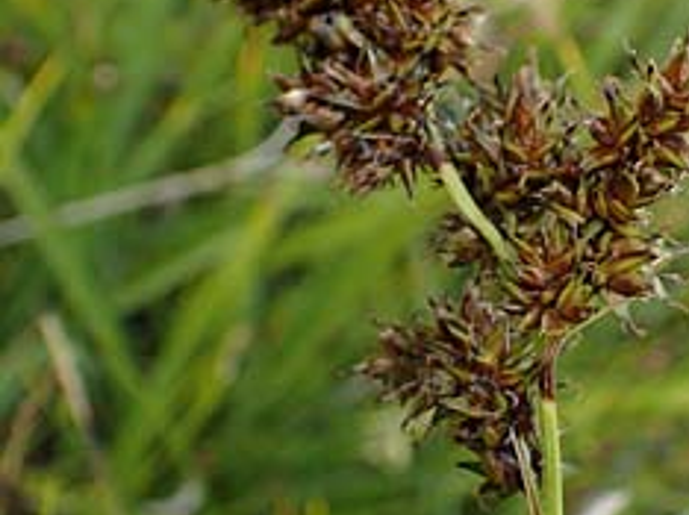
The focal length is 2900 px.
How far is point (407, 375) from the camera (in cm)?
20.2
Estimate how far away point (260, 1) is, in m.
0.21
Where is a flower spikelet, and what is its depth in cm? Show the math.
Location: (466, 384)
Edges: (419, 322), (537, 466)
Apparent size = sqrt((537 - 419)^2 + (466 - 322)^2) = 186 px
Actual size: about 1.2 cm
Distance = focal length * actual size / apparent size = 2900 * 1.2 / 186 = 18.7 cm
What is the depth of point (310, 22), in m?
0.20
